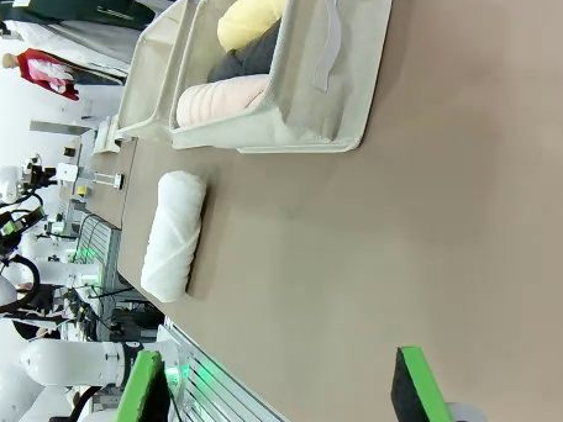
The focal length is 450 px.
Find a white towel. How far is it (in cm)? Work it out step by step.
Location: (174, 235)
Edge pixels: (161, 301), (186, 173)
Size in pixels = √((186 − 161)² + (301 − 173)²) = 130 px
Physical size ≈ 22.0 cm
Depth = focal length × physical size / size in pixels = 450 × 22.0 / 130 = 76.2 cm
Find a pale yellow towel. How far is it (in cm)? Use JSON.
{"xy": [256, 4], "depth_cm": 48.1}
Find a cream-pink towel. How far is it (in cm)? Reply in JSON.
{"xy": [217, 103], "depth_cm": 50.1}
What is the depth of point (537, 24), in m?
0.293
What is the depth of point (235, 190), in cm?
66.8
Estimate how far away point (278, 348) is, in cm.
52.9
